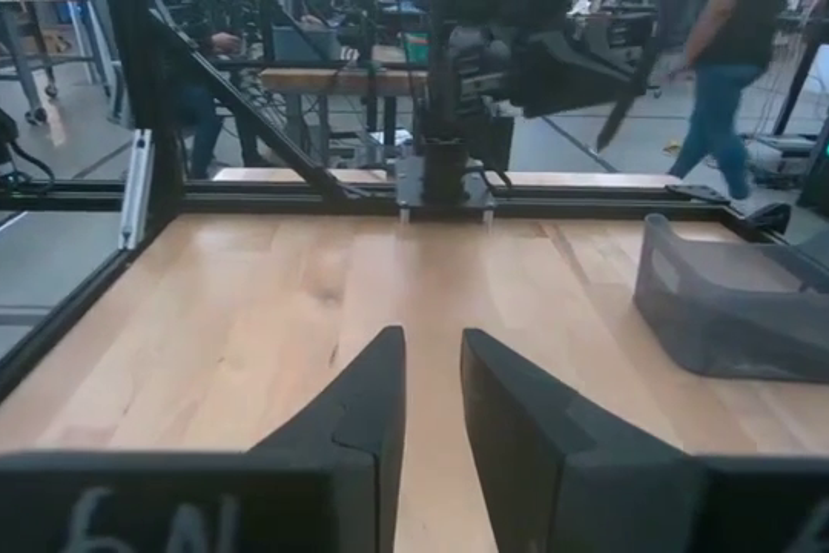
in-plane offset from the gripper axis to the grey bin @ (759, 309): 252 mm to the right / 91 mm down
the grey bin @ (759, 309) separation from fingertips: 349 mm
